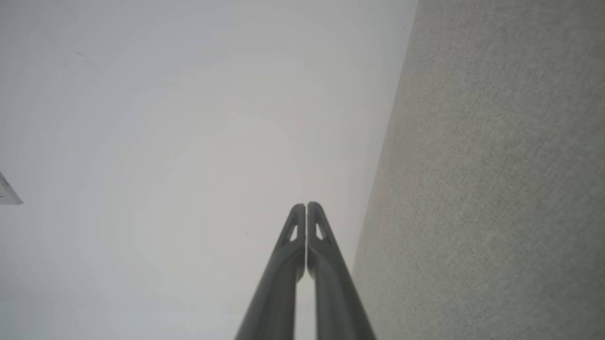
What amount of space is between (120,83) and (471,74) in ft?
1.87

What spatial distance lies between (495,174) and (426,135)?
100 mm

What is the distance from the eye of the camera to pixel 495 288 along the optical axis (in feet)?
0.51

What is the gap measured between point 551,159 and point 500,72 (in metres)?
0.07

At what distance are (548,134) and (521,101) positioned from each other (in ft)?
0.09

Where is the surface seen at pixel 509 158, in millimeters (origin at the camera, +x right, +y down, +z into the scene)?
(134, -7, 147)

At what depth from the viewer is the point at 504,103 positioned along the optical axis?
0.500 ft

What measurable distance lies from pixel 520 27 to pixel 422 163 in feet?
0.46

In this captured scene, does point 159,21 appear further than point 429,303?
Yes

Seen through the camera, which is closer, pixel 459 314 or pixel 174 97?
pixel 459 314

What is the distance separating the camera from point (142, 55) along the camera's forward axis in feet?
1.42

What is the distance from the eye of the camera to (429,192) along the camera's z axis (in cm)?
23.6

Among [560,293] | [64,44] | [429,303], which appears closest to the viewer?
[560,293]

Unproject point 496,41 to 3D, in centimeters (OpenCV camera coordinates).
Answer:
(13.8, -9.1, 16.1)

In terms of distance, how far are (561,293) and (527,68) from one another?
0.13 m

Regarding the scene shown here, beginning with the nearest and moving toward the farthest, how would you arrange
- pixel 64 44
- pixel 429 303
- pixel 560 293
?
pixel 560 293
pixel 429 303
pixel 64 44

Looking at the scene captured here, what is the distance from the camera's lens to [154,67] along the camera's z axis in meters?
0.44

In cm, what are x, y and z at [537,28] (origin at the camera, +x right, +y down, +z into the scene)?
(13.9, -8.3, 13.0)

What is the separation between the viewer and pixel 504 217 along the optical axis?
15.1cm

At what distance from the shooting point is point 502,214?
15.2 cm

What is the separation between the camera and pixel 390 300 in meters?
0.33

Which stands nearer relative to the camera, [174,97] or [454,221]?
[454,221]

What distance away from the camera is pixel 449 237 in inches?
8.01
